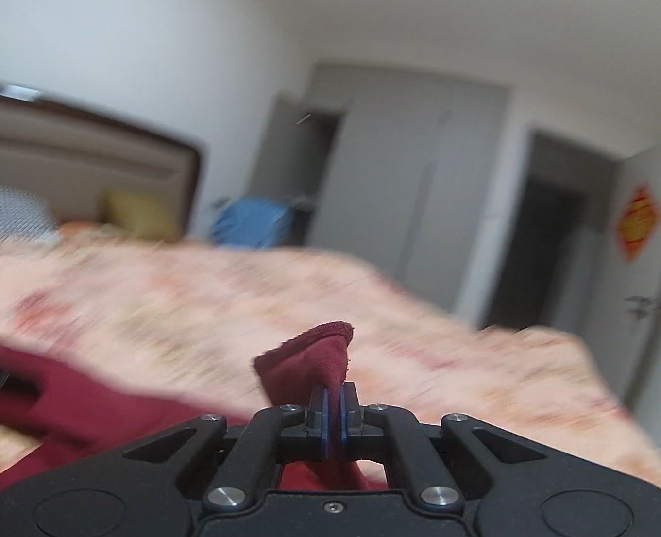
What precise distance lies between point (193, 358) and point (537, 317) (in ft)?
13.414

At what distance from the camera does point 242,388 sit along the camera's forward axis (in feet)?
1.403

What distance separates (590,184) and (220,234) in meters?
3.595

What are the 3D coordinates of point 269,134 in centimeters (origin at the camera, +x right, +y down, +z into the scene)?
(-51.2, -113.9, 290.9)

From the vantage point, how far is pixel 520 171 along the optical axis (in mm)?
2392

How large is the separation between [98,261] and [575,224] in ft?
14.013

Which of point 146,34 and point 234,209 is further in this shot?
point 234,209

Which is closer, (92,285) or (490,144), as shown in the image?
(92,285)

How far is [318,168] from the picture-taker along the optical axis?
3.651 metres

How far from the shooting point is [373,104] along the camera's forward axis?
285.0cm

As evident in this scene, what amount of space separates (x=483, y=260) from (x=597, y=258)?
159.2cm

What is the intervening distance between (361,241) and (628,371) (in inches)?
83.00

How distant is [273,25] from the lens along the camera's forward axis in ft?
8.121

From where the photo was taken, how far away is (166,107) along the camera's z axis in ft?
6.474

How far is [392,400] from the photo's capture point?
497 millimetres

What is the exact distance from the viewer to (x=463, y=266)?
255.9cm

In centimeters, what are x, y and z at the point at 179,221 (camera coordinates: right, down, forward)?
(-90.1, -29.8, 205.6)

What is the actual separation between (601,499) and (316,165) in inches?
147.50

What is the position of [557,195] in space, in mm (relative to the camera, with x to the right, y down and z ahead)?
(2595, -905, 3563)

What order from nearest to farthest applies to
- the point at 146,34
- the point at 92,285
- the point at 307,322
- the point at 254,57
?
1. the point at 92,285
2. the point at 307,322
3. the point at 146,34
4. the point at 254,57

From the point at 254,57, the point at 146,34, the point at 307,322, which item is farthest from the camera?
the point at 254,57

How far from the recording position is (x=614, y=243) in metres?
2.001

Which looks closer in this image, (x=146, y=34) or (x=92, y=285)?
(x=92, y=285)
